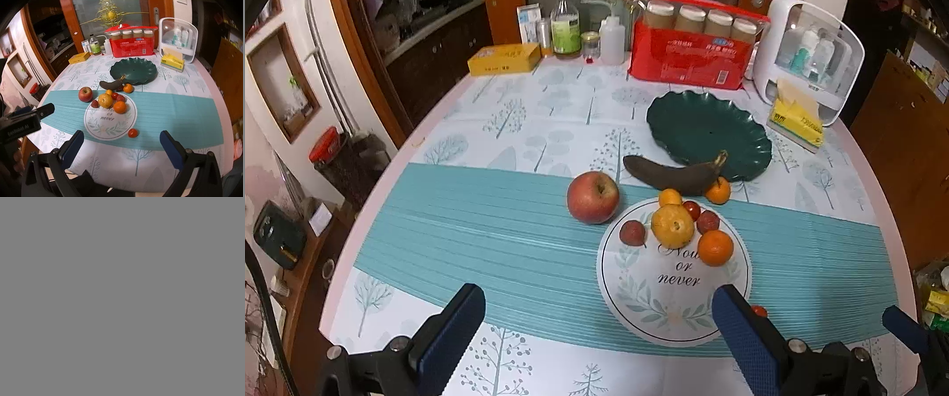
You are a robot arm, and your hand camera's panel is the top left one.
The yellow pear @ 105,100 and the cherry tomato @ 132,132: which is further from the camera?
yellow pear
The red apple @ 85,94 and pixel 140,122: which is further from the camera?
red apple @ 85,94
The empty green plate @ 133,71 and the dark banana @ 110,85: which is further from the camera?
empty green plate
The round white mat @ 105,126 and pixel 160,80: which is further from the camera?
pixel 160,80
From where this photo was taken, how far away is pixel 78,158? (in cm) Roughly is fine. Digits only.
25
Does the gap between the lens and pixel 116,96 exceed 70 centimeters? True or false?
False
